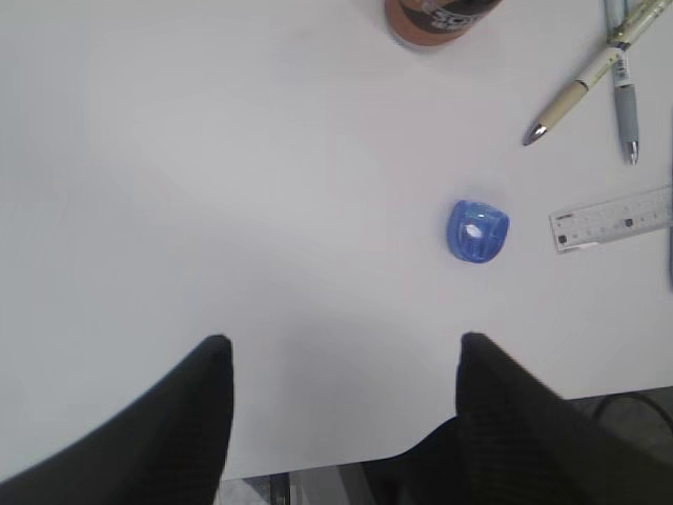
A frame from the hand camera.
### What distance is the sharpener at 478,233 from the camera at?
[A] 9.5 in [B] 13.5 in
B

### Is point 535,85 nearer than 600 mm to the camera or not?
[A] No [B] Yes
B

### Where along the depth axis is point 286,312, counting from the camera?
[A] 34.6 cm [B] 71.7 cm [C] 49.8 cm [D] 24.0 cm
A

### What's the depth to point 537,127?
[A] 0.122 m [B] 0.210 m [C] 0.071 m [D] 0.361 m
D

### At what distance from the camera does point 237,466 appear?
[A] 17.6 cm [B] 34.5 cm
B

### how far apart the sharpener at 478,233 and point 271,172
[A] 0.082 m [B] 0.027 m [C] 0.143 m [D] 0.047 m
C

